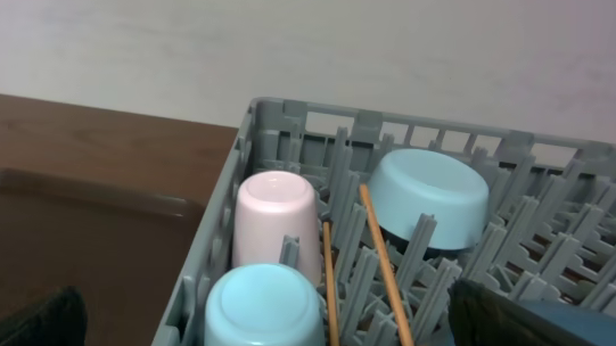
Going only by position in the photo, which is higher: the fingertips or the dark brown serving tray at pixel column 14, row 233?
the dark brown serving tray at pixel column 14, row 233
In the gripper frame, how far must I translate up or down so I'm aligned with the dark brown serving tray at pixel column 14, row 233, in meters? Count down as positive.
0.120
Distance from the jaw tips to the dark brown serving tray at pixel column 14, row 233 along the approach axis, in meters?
0.221
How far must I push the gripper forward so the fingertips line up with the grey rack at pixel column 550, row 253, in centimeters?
17.6
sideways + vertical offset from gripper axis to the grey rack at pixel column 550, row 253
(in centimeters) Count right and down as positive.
[23.6, 10.8]
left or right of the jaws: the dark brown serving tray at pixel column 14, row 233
left
